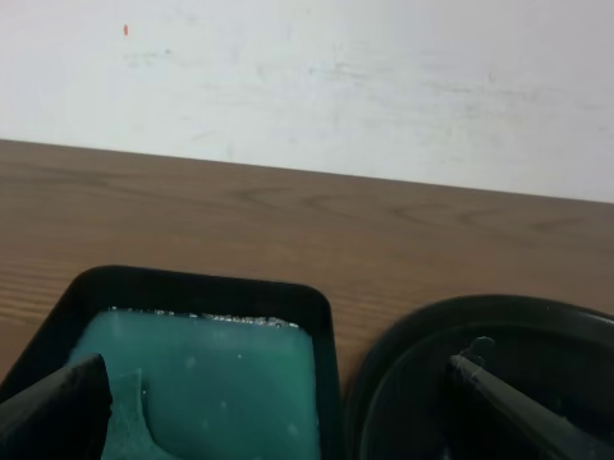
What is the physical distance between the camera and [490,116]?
0.57 metres

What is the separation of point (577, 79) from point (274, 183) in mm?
409

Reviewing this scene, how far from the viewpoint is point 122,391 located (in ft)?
0.83

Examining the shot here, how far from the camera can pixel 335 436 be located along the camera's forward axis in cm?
24.7

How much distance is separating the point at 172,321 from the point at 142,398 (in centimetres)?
6.9

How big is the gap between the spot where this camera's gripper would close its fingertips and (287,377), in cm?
20.2

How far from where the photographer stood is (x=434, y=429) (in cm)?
27.0

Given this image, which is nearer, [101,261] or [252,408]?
[252,408]

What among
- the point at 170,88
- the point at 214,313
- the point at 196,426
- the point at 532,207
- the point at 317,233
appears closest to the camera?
the point at 196,426

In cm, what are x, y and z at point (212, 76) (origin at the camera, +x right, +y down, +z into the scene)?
(-12.1, -19.7, 52.3)

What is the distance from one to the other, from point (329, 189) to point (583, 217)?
35.6 centimetres

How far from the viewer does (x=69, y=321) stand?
0.924 ft

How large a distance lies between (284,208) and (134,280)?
0.756 ft

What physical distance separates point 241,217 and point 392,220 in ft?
0.60

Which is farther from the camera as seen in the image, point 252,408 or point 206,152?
point 206,152

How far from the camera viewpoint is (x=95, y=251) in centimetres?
37.8

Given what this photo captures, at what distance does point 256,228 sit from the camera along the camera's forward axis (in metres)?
0.45

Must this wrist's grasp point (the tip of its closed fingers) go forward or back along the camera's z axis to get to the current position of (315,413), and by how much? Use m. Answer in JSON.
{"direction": "forward", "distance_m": 0.171}

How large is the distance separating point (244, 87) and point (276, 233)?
21.1cm

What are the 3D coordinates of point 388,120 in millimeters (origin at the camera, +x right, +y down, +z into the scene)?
(108, -147, 568)

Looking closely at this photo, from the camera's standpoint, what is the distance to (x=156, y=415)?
9.68 inches

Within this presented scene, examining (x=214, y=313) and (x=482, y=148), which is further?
(x=482, y=148)

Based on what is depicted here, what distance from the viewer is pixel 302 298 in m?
0.32

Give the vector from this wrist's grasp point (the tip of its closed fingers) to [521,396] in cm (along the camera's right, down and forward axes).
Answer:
(4.6, -0.5, -1.9)

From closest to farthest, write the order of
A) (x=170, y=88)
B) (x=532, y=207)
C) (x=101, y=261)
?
(x=101, y=261), (x=170, y=88), (x=532, y=207)

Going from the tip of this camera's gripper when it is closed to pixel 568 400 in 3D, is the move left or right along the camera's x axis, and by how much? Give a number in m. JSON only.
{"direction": "right", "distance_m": 0.193}

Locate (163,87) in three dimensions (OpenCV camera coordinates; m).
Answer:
(-0.188, -0.186, 0.527)
